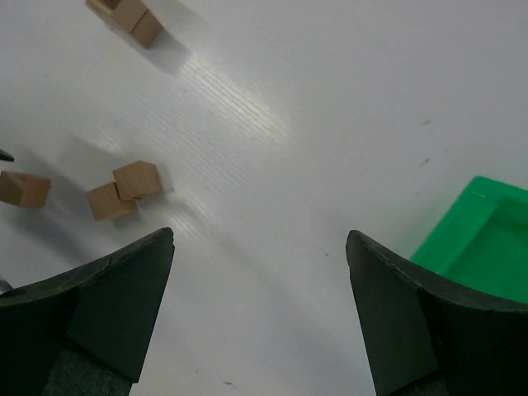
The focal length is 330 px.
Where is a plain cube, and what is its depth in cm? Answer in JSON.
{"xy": [107, 206], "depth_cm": 30.1}
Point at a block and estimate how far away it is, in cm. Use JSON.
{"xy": [22, 190], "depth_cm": 31.4}
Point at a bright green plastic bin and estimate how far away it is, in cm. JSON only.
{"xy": [488, 216], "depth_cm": 24.3}
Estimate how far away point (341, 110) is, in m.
0.30
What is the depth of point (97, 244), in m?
0.33
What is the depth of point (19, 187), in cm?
31.4
